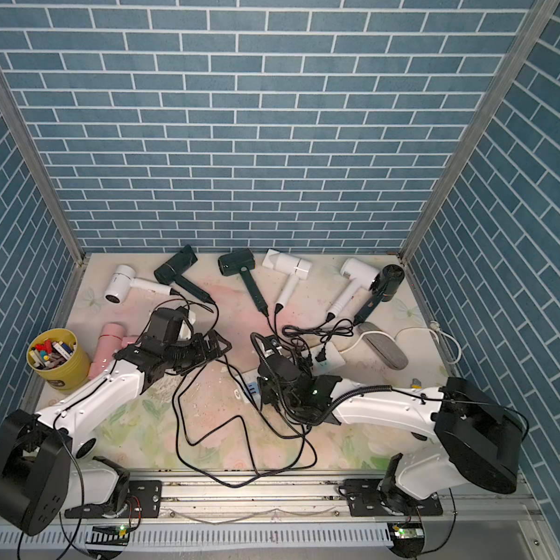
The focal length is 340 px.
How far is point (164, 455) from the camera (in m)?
0.815
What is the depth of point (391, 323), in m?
1.069
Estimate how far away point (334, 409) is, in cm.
58.3
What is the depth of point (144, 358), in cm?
62.5
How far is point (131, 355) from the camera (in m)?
0.626
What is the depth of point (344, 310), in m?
1.074
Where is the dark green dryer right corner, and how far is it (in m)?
(384, 286), 1.068 m
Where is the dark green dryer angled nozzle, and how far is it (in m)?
(171, 271), 1.114 m
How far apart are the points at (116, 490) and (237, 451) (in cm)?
28.8
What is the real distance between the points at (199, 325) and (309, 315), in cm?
34.4
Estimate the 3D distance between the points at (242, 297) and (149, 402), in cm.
42.8
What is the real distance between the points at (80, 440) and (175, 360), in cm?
26.4
